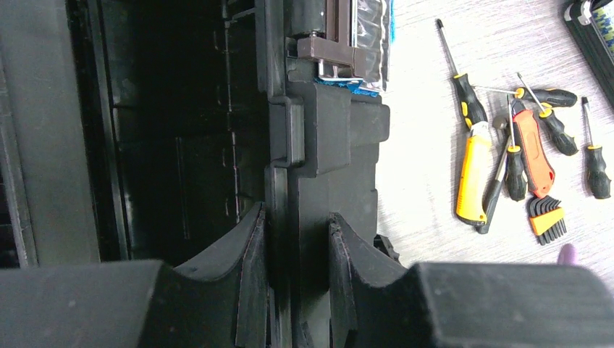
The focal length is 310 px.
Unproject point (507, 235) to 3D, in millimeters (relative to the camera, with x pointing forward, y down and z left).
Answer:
(474, 94, -307)

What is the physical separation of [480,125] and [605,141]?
0.242m

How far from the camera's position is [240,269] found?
0.241 ft

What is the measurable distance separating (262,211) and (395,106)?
1.068ft

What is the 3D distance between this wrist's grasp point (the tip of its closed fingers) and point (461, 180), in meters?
0.356

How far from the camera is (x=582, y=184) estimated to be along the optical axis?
48.0 cm

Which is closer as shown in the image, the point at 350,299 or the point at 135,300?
the point at 135,300

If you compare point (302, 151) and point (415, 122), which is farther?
point (415, 122)

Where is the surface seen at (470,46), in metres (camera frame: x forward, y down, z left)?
(0.408, -0.169, -0.216)

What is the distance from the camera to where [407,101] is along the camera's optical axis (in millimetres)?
407

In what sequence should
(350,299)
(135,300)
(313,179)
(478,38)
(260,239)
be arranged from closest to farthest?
1. (135,300)
2. (350,299)
3. (260,239)
4. (313,179)
5. (478,38)

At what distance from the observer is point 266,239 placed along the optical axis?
101 mm

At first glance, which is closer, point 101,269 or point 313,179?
point 101,269

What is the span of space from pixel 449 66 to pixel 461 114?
6.6 centimetres

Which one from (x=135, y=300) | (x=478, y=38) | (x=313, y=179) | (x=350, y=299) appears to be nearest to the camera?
(x=135, y=300)

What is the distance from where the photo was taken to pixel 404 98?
15.97 inches

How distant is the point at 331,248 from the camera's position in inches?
4.22

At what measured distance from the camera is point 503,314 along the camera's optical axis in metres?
0.031

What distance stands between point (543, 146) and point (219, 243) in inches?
20.62

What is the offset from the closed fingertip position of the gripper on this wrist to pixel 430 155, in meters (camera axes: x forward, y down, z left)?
(0.278, -0.045, -0.172)

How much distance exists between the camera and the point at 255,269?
0.081 meters

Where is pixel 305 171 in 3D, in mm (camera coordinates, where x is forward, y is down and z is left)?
(116, -1, 1)

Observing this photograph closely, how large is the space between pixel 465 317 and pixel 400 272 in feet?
0.154

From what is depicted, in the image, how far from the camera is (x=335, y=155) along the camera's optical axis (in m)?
0.120

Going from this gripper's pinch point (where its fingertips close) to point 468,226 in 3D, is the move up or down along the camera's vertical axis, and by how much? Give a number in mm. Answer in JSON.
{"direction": "down", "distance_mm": 58}

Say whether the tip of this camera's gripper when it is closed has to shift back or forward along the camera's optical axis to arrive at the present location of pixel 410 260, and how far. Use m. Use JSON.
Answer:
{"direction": "forward", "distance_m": 0.303}
